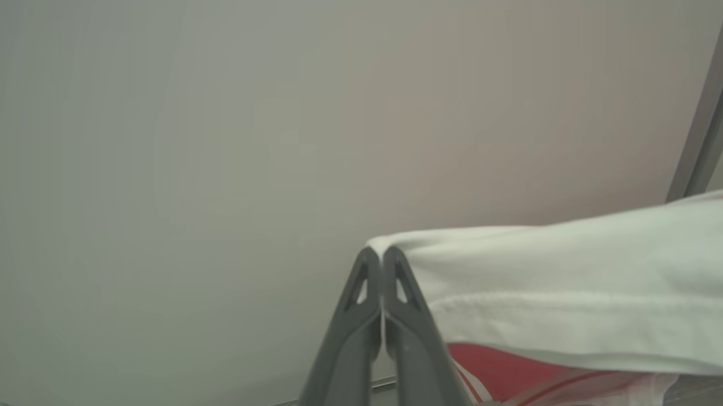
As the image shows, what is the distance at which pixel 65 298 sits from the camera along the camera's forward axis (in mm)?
326

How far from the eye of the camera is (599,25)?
0.263 m

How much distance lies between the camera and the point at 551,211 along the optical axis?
0.356m

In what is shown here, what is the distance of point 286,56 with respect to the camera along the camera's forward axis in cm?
24.8

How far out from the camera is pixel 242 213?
0.306 metres

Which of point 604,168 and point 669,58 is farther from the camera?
point 604,168

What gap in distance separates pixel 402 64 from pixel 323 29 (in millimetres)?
60

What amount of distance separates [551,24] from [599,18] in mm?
42

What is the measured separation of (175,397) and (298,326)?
19.6 centimetres

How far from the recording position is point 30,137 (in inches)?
9.91

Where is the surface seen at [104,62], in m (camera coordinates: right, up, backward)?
(-0.165, 0.090, -0.236)

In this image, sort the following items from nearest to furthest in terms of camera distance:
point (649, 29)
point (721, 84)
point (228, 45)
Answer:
point (228, 45)
point (649, 29)
point (721, 84)

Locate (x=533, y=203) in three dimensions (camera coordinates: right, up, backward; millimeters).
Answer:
(178, 0, -347)

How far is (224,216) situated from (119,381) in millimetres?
274

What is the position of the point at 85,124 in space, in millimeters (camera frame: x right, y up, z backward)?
(-191, 54, -253)

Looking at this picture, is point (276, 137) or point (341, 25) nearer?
point (341, 25)

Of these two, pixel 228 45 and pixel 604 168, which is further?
pixel 604 168

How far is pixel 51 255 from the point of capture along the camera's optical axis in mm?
301

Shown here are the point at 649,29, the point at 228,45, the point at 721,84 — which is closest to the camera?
the point at 228,45

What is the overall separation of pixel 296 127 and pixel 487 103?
0.508ft

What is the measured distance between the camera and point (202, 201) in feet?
0.968

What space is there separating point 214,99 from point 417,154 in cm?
16.0

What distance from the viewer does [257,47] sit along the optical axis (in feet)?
0.799
